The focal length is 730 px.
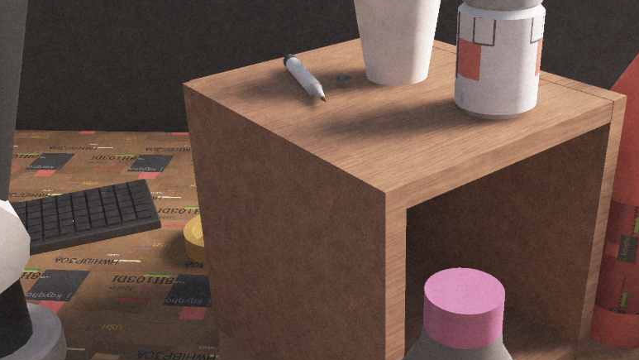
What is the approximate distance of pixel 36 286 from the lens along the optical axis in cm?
84.5

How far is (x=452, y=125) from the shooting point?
1.780 feet

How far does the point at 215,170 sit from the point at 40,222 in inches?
15.79

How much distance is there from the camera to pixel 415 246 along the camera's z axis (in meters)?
0.842

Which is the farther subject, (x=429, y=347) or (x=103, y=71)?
(x=103, y=71)

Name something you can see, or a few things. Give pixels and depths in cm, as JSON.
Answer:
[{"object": "cup", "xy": [397, 27], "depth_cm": 59.5}, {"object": "jar", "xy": [498, 47], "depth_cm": 51.8}, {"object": "nut", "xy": [344, 81], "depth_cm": 62.1}]

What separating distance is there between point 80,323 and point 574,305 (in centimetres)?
50.1

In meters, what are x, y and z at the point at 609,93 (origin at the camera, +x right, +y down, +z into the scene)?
(0.234, -0.070, 0.587)

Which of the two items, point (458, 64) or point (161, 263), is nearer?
point (458, 64)

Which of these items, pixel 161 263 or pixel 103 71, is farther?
pixel 103 71

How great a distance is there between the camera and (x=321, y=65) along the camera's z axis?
681mm

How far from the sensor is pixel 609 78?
1.100m

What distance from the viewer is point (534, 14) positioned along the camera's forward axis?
0.514 metres

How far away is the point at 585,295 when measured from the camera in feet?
2.152

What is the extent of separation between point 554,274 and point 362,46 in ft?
0.904

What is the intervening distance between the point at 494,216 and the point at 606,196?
0.127 m

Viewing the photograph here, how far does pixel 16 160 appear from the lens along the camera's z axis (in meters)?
1.161

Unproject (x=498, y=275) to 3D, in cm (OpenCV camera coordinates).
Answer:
(18.2, 9.6, 74.0)
